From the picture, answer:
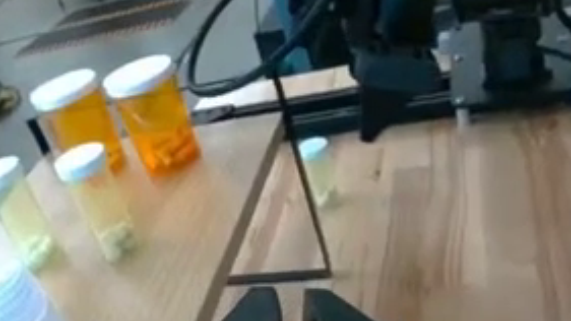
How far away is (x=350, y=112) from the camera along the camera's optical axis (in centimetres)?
71.7

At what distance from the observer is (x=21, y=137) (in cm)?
324.1

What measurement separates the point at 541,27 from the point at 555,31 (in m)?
0.017

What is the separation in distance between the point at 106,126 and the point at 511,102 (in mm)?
395

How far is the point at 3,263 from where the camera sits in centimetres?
25.5

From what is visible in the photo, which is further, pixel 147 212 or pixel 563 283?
pixel 563 283

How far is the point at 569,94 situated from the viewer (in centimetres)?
62.8

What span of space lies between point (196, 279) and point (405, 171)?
0.343 metres

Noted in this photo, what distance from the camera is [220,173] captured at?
0.398 m

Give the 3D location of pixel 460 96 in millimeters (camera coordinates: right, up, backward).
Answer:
(170, 62, -667)

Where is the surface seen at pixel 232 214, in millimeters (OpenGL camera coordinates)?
(-29, -30, -356)

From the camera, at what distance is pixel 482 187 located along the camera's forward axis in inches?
22.21

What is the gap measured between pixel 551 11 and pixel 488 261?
262mm

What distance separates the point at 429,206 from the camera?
0.563 metres

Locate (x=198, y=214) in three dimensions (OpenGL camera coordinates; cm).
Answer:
(-4.9, -3.0, -36.4)

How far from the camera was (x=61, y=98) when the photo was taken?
410 mm

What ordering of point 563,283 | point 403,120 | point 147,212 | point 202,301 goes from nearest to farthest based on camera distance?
point 202,301
point 147,212
point 563,283
point 403,120

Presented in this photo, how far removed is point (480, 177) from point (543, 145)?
66mm

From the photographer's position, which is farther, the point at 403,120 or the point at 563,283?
the point at 403,120

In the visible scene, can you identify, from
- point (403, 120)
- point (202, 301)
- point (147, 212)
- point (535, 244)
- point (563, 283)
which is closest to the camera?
point (202, 301)

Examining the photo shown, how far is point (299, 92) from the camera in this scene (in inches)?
32.00

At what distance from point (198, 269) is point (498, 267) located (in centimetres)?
25.2
